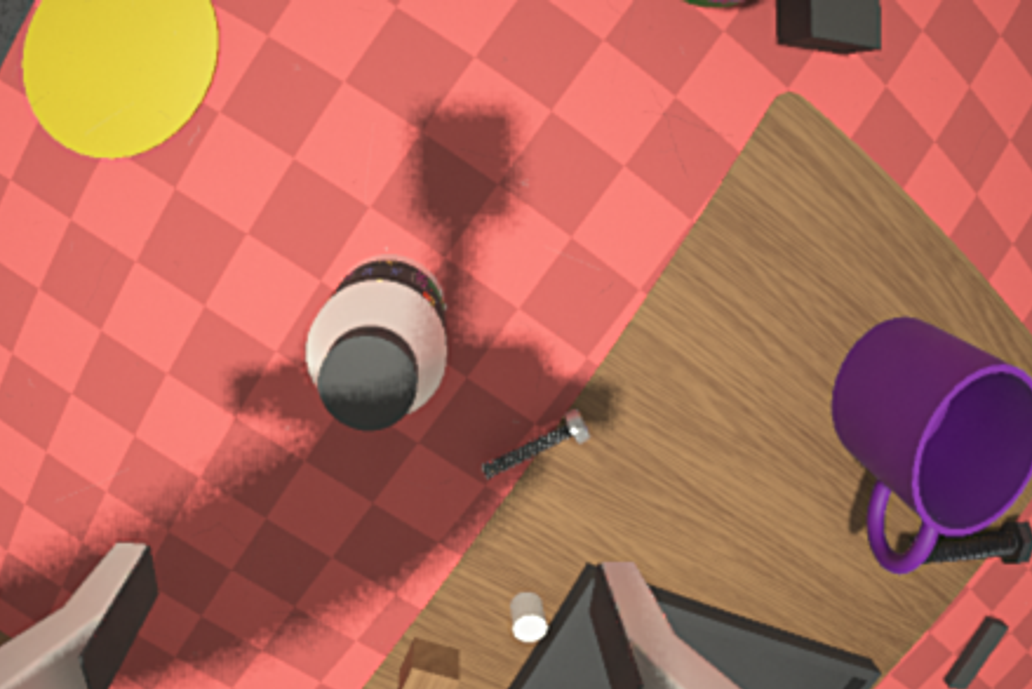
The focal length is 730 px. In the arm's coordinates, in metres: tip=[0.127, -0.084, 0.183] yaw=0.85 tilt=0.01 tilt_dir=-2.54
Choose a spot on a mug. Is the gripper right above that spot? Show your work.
Mug: at (962, 445)
Spot straight below the gripper: (394, 424)
Offset right in the picture: about 0.279 m
Offset up in the picture: about -0.032 m
Picture right, in the arm's axes = (cos(yaw), sin(yaw)) = (cos(0.85), sin(0.85)) = (0.660, 0.751)
Picture up, in the arm's axes = (-sin(yaw), cos(yaw)) = (-0.751, 0.660)
Move = offset right * picture right + offset up * picture up = 0.279 * (0.660, 0.751) + (-0.032) * (-0.751, 0.660) = (0.208, 0.188) m
Goal = tip + move = (0.127, -0.084) + (0.208, 0.188) = (0.335, 0.104) m
Distance to move = sqrt(0.208^2 + 0.188^2) = 0.280 m
Lined up (within 0.02 m)? 0.280 >= 0.02, so no
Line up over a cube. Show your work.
Cube: at (429, 676)
Spot straight below the gripper: (394, 424)
Offset right in the picture: about 0.015 m
Offset up in the picture: about -0.167 m
Picture right, in the arm's axes = (cos(yaw), sin(yaw)) = (cos(0.85), sin(0.85)) = (0.660, 0.751)
Picture up, in the arm's axes = (-sin(yaw), cos(yaw)) = (-0.751, 0.660)
Move = offset right * picture right + offset up * picture up = 0.015 * (0.660, 0.751) + (-0.167) * (-0.751, 0.660) = (0.135, -0.099) m
Goal = tip + move = (0.127, -0.084) + (0.135, -0.099) = (0.262, -0.183) m
Distance to move = sqrt(0.135^2 + (-0.099)^2) = 0.167 m
Lined up already (within 0.02 m)? 0.167 >= 0.02, so no
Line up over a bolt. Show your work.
Bolt: at (539, 445)
Spot straight below the gripper: (394, 424)
Offset right in the picture: about 0.059 m
Offset up in the picture: about -0.045 m
Picture right, in the arm's axes = (cos(yaw), sin(yaw)) = (cos(0.85), sin(0.85)) = (0.660, 0.751)
Picture up, in the arm's axes = (-sin(yaw), cos(yaw)) = (-0.751, 0.660)
Move = offset right * picture right + offset up * picture up = 0.059 * (0.660, 0.751) + (-0.045) * (-0.751, 0.660) = (0.073, 0.015) m
Goal = tip + move = (0.127, -0.084) + (0.073, 0.015) = (0.200, -0.069) m
Distance to move = sqrt(0.073^2 + 0.015^2) = 0.075 m
Lined up already (within 0.02 m)? 0.075 >= 0.02, so no
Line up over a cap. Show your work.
Cap: at (527, 617)
Spot straight below the gripper: (394, 424)
Offset right in the picture: about 0.062 m
Offset up in the picture: about -0.132 m
Picture right, in the arm's axes = (cos(yaw), sin(yaw)) = (cos(0.85), sin(0.85)) = (0.660, 0.751)
Picture up, in the arm's axes = (-sin(yaw), cos(yaw)) = (-0.751, 0.660)
Move = offset right * picture right + offset up * picture up = 0.062 * (0.660, 0.751) + (-0.132) * (-0.751, 0.660) = (0.140, -0.041) m
Goal = tip + move = (0.127, -0.084) + (0.140, -0.041) = (0.267, -0.125) m
Distance to move = sqrt(0.140^2 + (-0.041)^2) = 0.146 m
Lined up already (within 0.02 m)? 0.146 >= 0.02, so no
